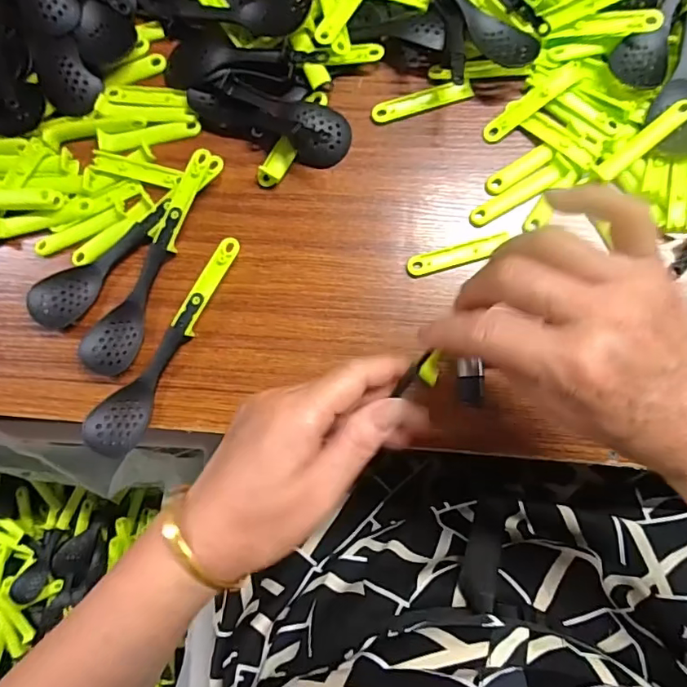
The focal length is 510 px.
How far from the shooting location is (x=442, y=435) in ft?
1.17

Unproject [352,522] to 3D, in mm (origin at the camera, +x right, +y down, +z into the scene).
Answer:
(8, 166, 478)

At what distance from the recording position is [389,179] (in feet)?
1.26

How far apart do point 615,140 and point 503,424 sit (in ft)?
0.72

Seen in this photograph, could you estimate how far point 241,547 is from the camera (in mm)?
246

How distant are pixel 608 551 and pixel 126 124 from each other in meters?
0.52

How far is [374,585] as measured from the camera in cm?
37.9

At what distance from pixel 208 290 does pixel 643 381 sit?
27.8 centimetres

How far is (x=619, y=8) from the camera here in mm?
369

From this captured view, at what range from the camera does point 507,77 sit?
39.0 cm

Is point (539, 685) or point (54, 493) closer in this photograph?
point (539, 685)

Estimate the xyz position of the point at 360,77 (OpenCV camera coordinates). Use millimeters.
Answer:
(13, -204, 396)

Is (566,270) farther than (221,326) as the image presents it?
No

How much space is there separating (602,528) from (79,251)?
0.48 m

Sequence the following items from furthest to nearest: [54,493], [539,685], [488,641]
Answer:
[54,493] → [488,641] → [539,685]

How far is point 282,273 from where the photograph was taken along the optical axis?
1.258 ft

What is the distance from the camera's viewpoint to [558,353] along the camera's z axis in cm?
22.3

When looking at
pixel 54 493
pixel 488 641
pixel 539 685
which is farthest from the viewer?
pixel 54 493

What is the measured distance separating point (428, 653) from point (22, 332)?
0.36 m

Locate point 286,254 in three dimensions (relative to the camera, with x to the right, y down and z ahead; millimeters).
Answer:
(-42, -67, 385)

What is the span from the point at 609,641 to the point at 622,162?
334mm

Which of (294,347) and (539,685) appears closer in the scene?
(539,685)

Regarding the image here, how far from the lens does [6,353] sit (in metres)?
0.39
